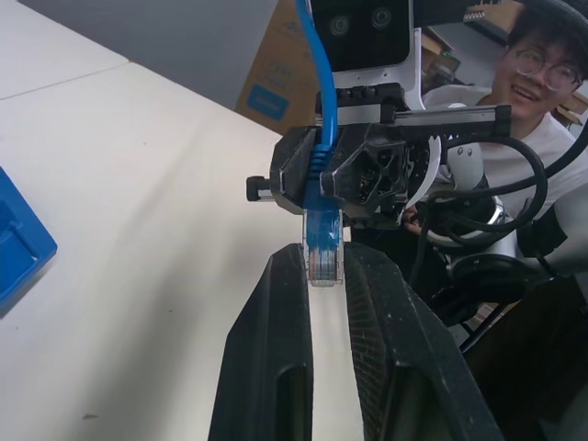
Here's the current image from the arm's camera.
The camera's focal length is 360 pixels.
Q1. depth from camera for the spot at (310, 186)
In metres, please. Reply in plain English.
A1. From the lens, the spot at (310, 186) is about 0.106 m away.

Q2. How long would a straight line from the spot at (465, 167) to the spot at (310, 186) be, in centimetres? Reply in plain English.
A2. The straight-line distance between the spot at (465, 167) and the spot at (310, 186) is 20.1 cm.

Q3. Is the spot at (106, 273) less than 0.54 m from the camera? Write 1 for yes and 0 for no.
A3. 1

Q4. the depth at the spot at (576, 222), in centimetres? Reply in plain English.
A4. Along the camera's viewing axis, the spot at (576, 222) is 28.3 cm out.

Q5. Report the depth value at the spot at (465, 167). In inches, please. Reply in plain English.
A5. In this image, the depth of the spot at (465, 167) is roughly 10.4 in.

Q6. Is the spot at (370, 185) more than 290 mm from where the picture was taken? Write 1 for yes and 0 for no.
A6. 0

